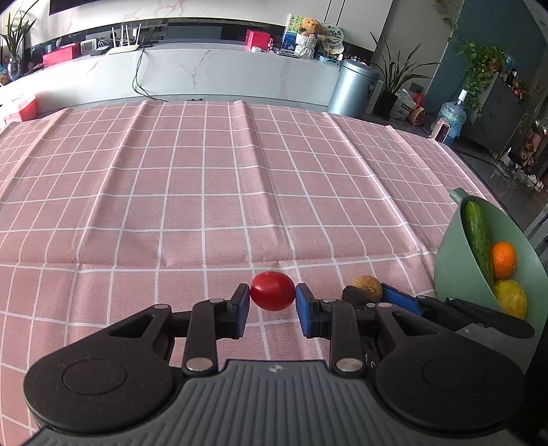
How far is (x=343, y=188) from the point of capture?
0.311 m

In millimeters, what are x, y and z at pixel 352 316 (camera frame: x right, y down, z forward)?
(28, 32, 87)

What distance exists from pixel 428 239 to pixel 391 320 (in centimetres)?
25.6

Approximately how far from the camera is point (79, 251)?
17.5cm

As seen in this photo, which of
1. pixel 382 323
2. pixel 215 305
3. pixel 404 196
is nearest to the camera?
pixel 382 323

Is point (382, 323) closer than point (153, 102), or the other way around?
point (382, 323)

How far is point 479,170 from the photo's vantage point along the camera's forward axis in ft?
5.971

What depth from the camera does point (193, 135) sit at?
0.325 meters

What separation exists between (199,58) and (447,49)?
2213mm

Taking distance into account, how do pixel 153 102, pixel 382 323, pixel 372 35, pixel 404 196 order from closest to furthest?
pixel 382 323 < pixel 404 196 < pixel 153 102 < pixel 372 35

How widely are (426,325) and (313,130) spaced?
1.272ft

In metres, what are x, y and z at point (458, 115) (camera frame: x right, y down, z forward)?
(1.688, -1.044, 1.726)

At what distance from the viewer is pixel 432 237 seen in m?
0.290

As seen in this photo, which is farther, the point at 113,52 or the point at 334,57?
the point at 334,57

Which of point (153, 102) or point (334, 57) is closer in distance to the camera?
point (153, 102)

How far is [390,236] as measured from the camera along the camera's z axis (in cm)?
27.1

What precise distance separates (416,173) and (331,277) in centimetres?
30.6

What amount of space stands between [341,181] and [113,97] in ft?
5.171

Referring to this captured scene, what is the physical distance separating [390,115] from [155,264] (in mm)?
2222

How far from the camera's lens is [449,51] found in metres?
1.545

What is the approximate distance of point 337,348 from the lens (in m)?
0.067

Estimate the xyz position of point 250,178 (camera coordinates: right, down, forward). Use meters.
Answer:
(-0.028, -0.057, 0.284)

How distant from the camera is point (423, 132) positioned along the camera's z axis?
1.899 metres
